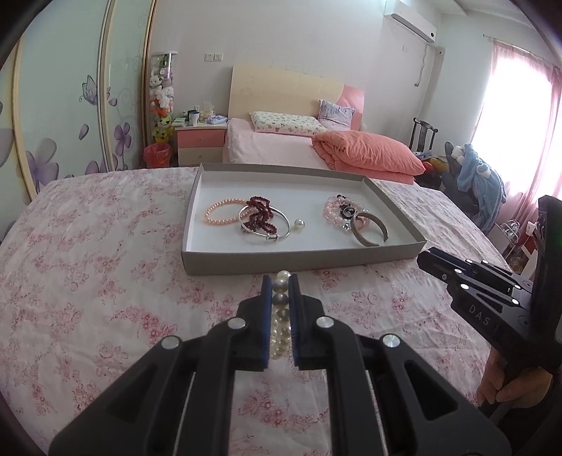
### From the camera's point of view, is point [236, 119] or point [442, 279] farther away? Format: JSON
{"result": "point [236, 119]"}

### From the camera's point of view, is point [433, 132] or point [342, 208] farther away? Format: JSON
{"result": "point [433, 132]"}

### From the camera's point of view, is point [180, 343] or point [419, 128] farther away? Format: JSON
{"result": "point [419, 128]"}

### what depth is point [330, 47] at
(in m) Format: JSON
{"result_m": 1.64}

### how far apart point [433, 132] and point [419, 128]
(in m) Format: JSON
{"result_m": 0.22}

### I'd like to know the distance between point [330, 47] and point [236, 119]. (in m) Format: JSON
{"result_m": 1.32}

